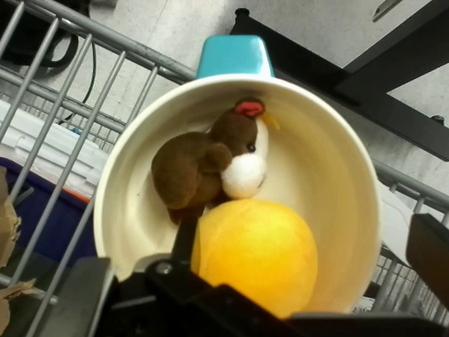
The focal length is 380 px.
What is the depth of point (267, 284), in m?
0.160
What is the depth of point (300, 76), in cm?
88.1
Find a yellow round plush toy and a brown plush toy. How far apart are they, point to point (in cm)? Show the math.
Yellow round plush toy: pixel (254, 248), depth ≈ 16.3 cm
Brown plush toy: pixel (207, 166), depth ≈ 17.6 cm
Difference across the image ≈ 4.1 cm
Depth difference = 17.6 - 16.3 = 1.3 cm
Total distance = √(difference across the image² + depth difference²) = √(4.1² + 1.3²) = 4.3 cm
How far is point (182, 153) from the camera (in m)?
0.178
